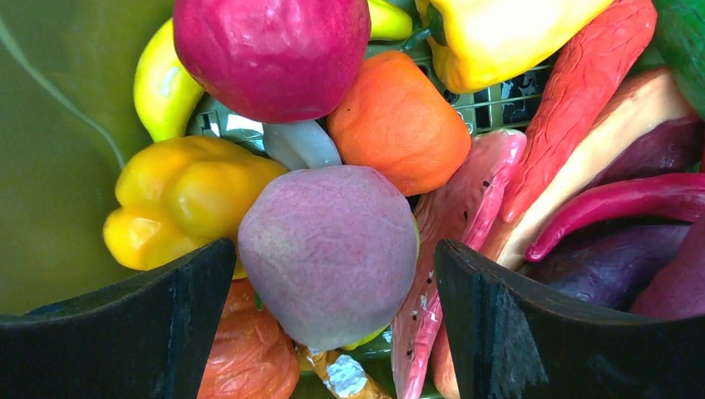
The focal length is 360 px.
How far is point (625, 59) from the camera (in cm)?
18.3
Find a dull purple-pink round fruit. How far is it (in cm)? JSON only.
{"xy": [328, 253], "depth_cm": 12.1}
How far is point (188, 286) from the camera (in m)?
0.104
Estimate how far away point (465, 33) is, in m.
0.154
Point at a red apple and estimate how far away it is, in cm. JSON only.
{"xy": [270, 54], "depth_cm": 11.6}
